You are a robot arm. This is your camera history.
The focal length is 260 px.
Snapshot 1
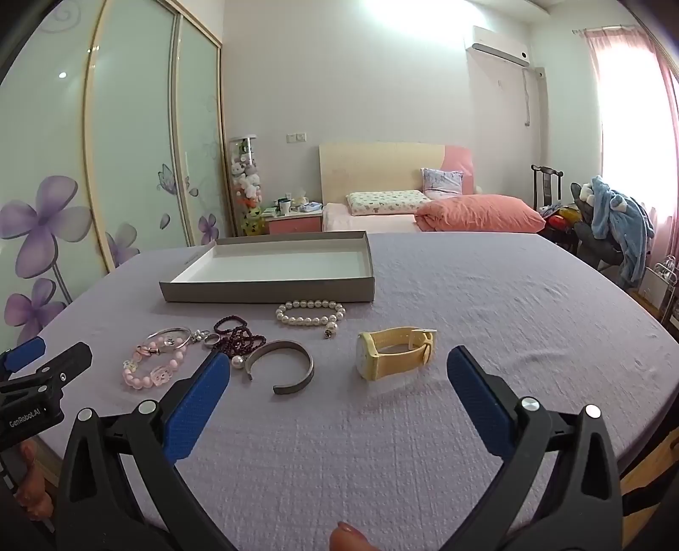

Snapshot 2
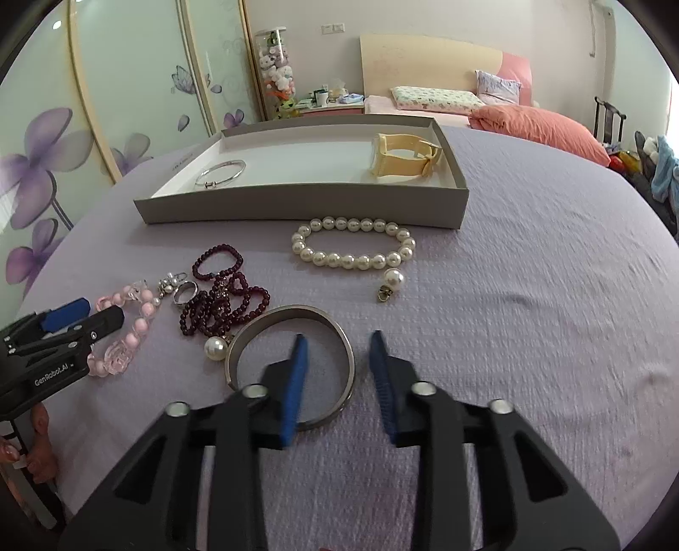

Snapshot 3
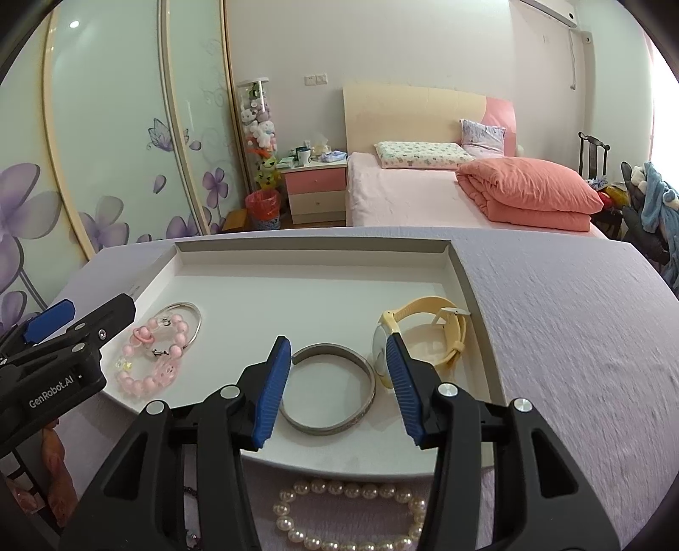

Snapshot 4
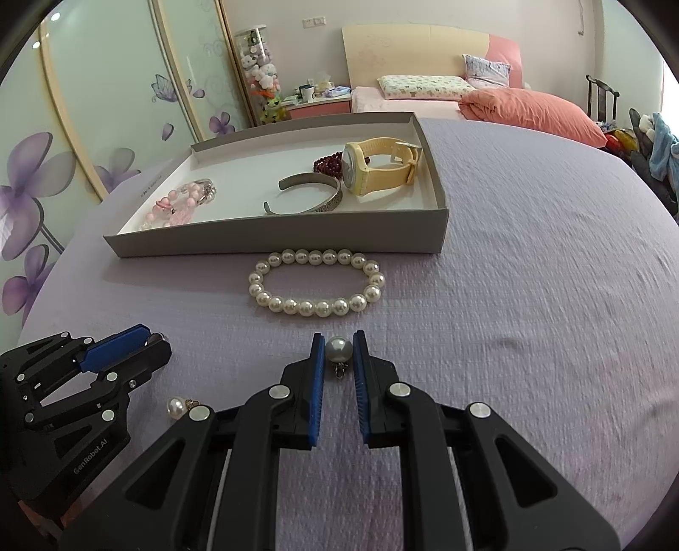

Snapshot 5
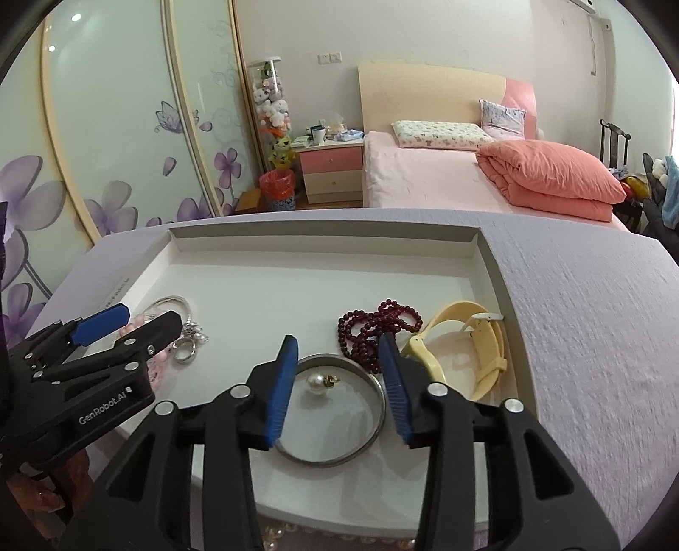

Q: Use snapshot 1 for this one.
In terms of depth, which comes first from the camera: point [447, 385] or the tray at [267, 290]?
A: point [447, 385]
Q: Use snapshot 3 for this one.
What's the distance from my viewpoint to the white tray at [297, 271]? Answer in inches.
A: 10.7 inches
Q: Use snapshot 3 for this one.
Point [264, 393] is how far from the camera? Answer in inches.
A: 3.0 inches
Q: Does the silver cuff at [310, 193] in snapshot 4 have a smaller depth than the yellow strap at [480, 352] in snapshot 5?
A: no
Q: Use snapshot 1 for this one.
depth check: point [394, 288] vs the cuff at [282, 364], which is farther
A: point [394, 288]
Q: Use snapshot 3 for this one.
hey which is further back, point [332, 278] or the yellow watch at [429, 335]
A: point [332, 278]
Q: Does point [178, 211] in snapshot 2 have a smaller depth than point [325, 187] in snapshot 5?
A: yes
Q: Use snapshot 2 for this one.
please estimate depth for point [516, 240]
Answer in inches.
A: 6.7 inches
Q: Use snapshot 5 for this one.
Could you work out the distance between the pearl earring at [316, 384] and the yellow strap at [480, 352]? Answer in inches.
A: 4.0 inches
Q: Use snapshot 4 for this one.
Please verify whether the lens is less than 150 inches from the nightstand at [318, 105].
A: yes
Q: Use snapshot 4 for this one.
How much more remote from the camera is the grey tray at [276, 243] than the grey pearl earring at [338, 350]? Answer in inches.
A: 1.9 inches
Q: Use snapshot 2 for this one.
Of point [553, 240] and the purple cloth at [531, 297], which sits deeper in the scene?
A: point [553, 240]
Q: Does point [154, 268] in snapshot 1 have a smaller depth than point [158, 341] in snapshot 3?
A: no
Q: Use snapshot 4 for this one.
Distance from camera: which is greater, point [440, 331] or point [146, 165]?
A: point [146, 165]
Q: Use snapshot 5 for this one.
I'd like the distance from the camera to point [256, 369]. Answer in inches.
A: 3.5 inches
